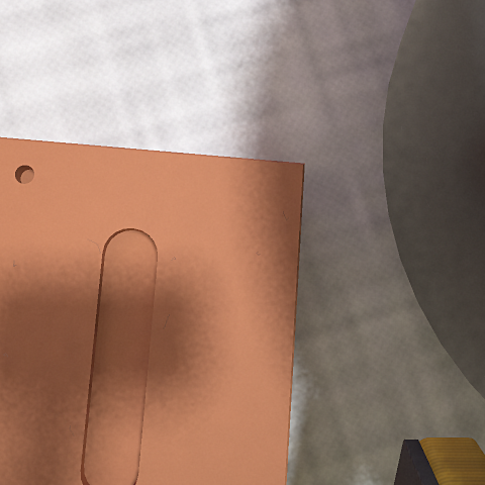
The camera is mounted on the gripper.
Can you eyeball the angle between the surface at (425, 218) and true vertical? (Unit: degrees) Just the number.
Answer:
11
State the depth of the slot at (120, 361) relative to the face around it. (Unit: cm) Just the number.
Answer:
0.3
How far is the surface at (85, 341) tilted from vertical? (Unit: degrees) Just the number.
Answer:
90
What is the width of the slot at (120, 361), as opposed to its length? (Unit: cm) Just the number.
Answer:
1.2
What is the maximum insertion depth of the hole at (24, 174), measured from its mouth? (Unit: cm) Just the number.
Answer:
0.4
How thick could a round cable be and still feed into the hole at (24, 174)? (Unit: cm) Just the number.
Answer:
0.4
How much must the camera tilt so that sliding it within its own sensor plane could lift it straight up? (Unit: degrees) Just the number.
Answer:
81
